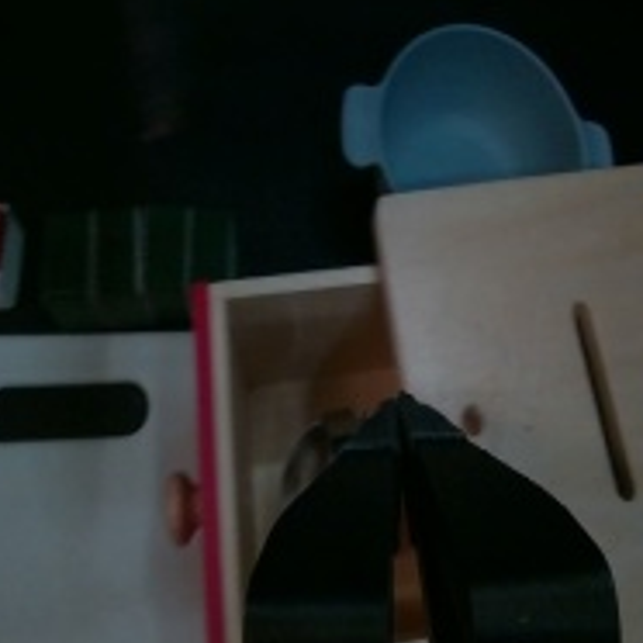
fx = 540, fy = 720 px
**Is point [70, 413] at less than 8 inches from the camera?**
No.

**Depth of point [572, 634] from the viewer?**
2.6 inches.

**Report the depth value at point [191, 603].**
10.9 inches.

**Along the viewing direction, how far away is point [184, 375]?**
12.4 inches.

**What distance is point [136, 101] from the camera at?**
14.9 inches.

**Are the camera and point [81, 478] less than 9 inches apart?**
No.

